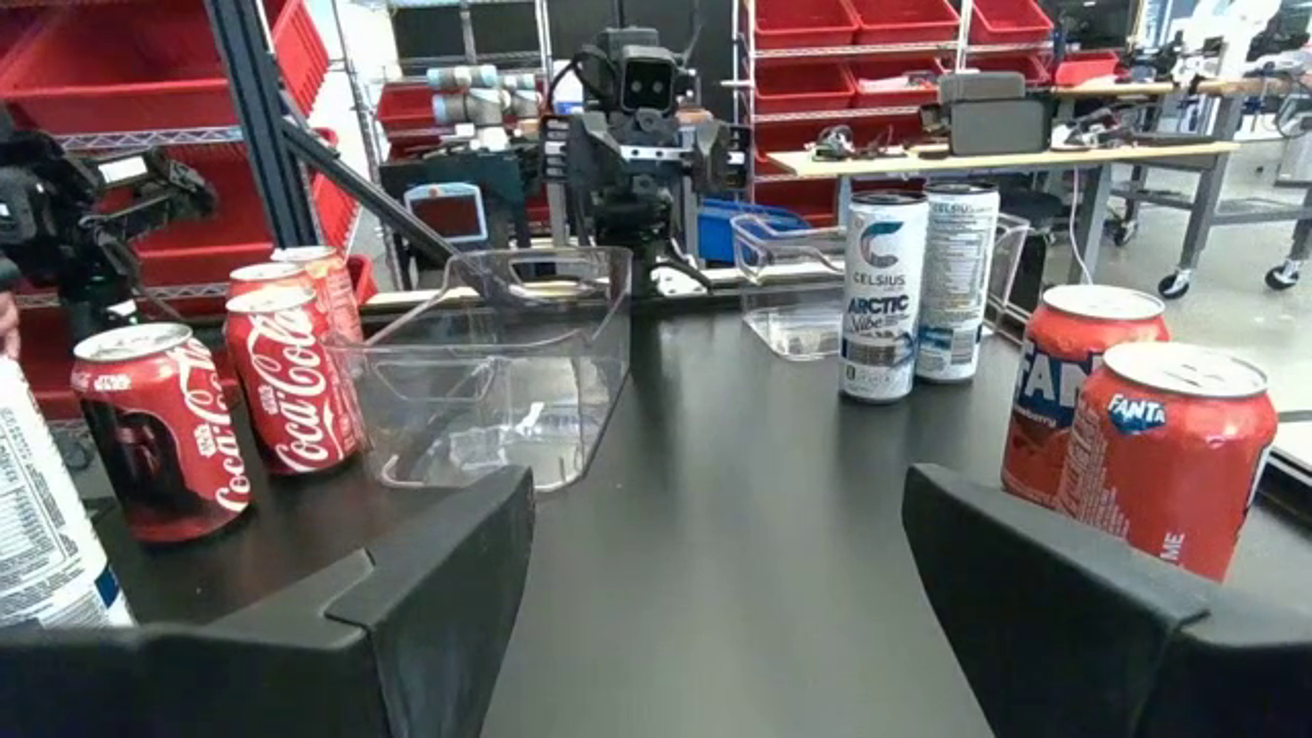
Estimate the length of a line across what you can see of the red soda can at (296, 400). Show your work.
Real size ≈ 12.8 cm
Endpoints: (266, 290), (315, 470)
Size in pixels = √((315 − 266)² + (470 − 290)²) = 187 px
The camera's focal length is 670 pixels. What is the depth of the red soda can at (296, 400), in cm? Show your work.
Distance from the camera = focal length × real size / size in pixels = 670 × 12.8 / 187 = 45.9 cm
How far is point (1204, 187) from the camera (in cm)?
271.1
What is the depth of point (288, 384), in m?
0.439
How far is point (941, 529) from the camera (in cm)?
9.5
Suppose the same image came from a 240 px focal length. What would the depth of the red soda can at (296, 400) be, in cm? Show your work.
Distance from the camera = focal length × real size / size in pixels = 240 × 12.8 / 187 = 16.4 cm
